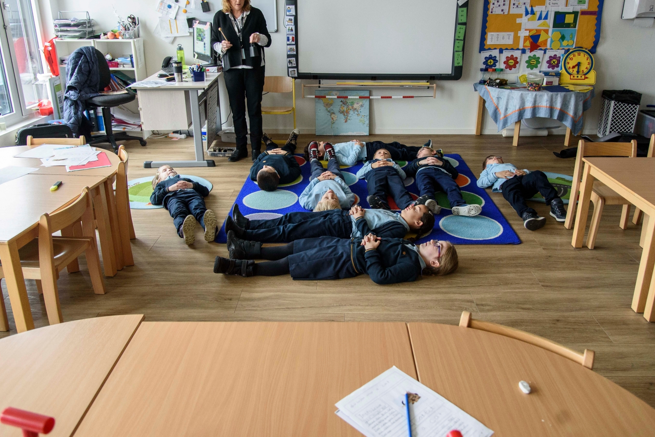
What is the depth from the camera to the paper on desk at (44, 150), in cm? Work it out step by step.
Opposite edges: (20, 153), (73, 147)
Actual span across the view ≈ 30.7 cm
Span in the image = √((73 − 20)² + (153 − 147)²) = 53 px
Focal length ≈ 470 px
Depth = focal length × actual span ÷ span in the image = 470 × 30.7 ÷ 53 = 272.2 cm
